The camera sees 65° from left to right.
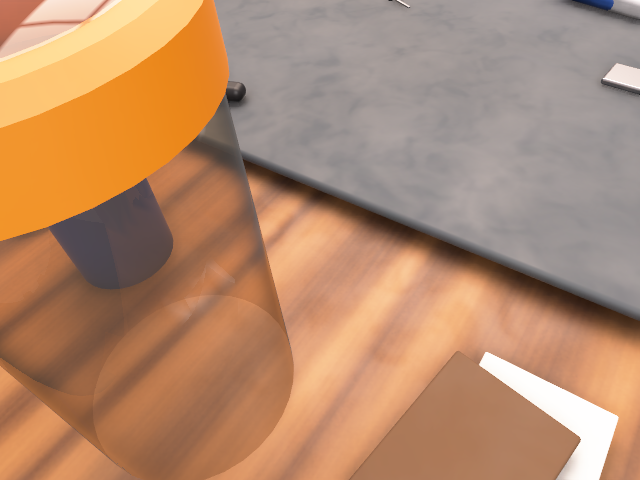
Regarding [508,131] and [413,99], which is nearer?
[508,131]

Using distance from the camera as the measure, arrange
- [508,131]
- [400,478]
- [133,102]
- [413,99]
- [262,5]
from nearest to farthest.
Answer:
[133,102] < [400,478] < [508,131] < [413,99] < [262,5]

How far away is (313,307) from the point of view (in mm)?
282

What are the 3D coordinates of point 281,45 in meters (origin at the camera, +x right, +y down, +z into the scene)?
(-0.035, -0.177, 0.456)

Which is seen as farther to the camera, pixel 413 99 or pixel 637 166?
pixel 413 99

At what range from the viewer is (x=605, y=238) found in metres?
0.277

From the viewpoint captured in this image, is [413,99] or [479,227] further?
[413,99]

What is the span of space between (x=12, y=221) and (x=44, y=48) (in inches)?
1.33

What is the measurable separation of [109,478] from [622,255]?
0.918 ft

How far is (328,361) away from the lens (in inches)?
10.21

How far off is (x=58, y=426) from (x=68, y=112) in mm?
212

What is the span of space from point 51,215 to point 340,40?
399 mm

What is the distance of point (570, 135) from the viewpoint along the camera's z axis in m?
0.338

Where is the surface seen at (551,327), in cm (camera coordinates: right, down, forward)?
(12.1, 4.6, 26.1)

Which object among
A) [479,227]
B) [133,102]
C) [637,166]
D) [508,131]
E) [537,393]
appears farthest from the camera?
[508,131]

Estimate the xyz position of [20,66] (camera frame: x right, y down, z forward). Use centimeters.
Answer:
(-5.4, -3.1, 9.0)

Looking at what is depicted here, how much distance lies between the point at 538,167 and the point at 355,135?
0.405 ft

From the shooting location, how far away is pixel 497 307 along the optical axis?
27.2 cm

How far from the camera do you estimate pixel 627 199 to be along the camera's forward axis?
11.60 inches

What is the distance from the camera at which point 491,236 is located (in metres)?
0.285

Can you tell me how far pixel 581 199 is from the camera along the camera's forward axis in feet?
0.977

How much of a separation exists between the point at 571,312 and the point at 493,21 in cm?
30.1

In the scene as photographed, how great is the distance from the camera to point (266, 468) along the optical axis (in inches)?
8.92
